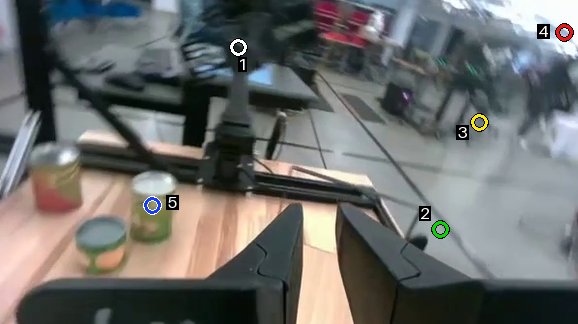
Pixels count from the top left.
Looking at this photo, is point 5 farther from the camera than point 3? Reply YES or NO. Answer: NO
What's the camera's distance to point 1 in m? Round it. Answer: around 0.4 meters
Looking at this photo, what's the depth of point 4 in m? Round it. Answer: around 4.0 meters
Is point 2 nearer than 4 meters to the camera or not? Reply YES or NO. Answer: YES
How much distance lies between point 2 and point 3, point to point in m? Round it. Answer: around 3.0 meters
